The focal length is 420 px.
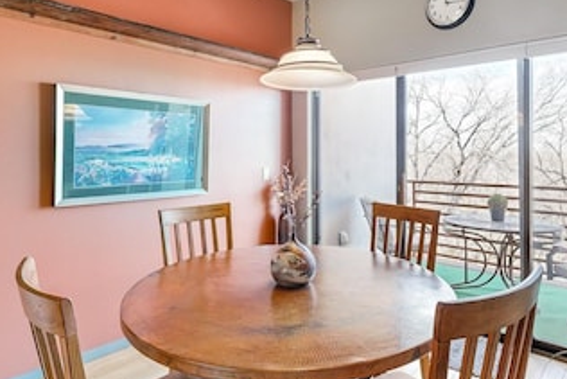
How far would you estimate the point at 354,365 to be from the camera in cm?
111

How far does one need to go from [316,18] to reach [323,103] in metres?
0.78

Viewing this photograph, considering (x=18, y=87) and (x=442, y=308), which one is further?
(x=18, y=87)

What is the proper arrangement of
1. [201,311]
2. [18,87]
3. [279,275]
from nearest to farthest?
[201,311], [279,275], [18,87]

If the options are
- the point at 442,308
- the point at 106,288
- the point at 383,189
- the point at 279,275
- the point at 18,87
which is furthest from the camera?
the point at 383,189

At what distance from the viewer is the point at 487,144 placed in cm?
336

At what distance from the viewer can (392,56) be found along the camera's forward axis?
3.39 metres

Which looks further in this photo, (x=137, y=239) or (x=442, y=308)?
(x=137, y=239)

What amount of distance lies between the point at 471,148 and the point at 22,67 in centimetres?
323

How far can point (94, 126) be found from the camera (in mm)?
2478

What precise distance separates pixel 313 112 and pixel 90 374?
2.79 meters

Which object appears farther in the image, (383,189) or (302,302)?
(383,189)

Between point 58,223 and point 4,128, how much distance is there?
0.63 metres

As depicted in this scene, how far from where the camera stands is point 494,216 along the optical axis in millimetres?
3362

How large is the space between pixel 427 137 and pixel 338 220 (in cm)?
115

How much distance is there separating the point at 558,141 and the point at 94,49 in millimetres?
3036

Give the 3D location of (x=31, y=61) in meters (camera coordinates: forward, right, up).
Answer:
(2.23, -1.44, 0.73)

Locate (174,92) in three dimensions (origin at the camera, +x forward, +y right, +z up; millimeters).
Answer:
(2964, -808, 715)

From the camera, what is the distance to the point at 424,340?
124 centimetres

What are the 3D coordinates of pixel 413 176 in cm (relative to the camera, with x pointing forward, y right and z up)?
(364, 107, 12)

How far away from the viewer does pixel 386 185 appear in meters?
3.73

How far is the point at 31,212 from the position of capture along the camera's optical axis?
7.56 ft

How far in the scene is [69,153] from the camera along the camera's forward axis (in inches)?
93.5
